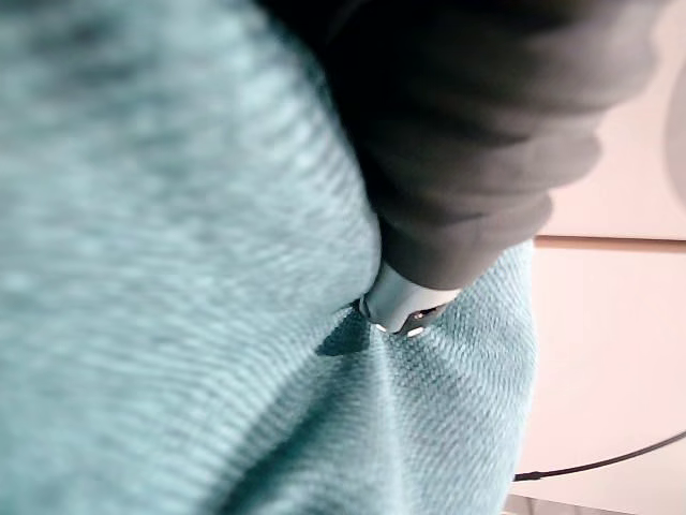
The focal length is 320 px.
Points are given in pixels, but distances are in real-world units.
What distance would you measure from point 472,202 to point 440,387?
54mm

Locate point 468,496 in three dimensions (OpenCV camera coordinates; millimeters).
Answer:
(31, 62, 88)

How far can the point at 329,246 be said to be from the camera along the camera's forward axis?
6.9 cm

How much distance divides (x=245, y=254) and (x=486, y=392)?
80 millimetres

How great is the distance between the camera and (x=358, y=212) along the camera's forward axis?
0.228ft

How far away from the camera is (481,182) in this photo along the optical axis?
0.208 ft

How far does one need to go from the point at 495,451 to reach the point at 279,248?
0.278 ft

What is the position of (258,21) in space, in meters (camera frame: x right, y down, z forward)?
(-0.014, -0.035, 0.047)

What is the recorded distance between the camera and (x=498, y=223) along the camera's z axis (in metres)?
0.072

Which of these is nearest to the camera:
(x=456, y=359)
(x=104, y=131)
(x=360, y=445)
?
(x=104, y=131)

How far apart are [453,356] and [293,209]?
67mm

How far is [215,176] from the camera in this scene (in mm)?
53

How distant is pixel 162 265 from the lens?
0.054 metres

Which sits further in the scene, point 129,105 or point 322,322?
point 322,322

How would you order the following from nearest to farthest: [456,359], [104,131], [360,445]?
[104,131] → [360,445] → [456,359]

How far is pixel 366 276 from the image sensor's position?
0.269ft

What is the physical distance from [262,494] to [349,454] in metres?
0.019

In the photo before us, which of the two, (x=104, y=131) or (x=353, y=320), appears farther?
(x=353, y=320)

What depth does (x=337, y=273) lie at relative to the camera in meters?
0.074

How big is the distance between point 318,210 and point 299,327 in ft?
0.094

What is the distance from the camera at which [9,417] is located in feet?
0.140

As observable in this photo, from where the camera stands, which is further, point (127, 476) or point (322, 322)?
point (322, 322)

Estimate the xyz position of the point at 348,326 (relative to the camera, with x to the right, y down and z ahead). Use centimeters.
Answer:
(-0.1, 1.6, 8.8)
